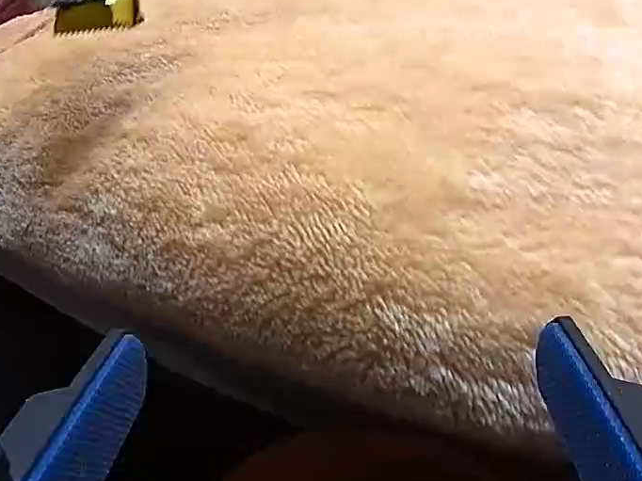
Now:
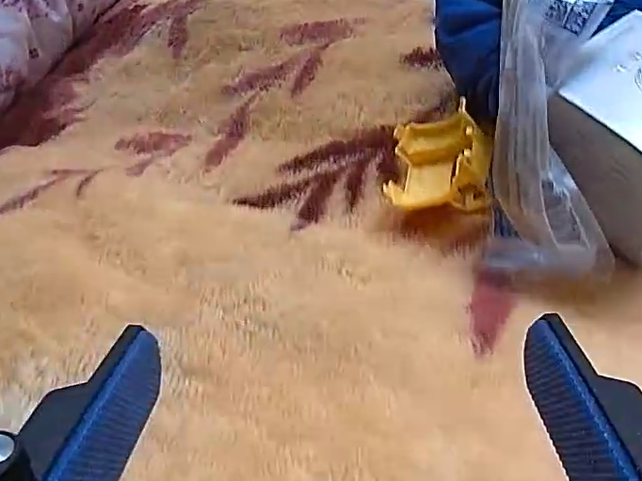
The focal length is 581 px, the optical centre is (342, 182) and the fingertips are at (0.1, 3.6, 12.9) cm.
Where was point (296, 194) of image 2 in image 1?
out of view
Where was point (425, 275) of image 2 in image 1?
out of view
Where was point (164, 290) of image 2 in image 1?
[152, 29]
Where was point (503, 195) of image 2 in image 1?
out of view
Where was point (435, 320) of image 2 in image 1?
out of view
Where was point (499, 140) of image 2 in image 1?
out of view
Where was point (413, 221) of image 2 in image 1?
out of view
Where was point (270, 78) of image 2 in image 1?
out of view
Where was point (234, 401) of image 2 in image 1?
[205, 58]
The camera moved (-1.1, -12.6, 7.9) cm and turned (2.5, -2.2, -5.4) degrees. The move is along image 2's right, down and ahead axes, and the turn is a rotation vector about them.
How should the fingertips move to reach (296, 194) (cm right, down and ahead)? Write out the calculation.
Same point in image 1: out of view, so can't triangulate
Depth by eye: about 27.3 cm
Right of the camera = (x - centre x) * depth / focal length = (296 - 342) * 27.3 / 581 = -2.2 cm
Down from the camera = (y - centre y) * depth / focal length = (194 - 182) * 27.3 / 581 = 0.6 cm
From the fingertips = (right, down, depth) - fingertips = (-2.2, 0.6, 27.3) - (0.1, 3.6, 12.9) = (-2.3, -3.0, 14.4) cm
Between the fingers? no
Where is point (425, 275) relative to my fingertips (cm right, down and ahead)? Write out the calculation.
Same point in image 1: out of view, so can't triangulate
Depth by eye: about 21.1 cm
Right of the camera = (x - centre x) * depth / focal length = (425 - 342) * 21.1 / 581 = 3.0 cm
Down from the camera = (y - centre y) * depth / focal length = (275 - 182) * 21.1 / 581 = 3.4 cm
From the fingertips = (right, down, depth) - fingertips = (3.0, 3.4, 21.1) - (0.1, 3.6, 12.9) = (2.9, -0.2, 8.2) cm
Between the fingers? no
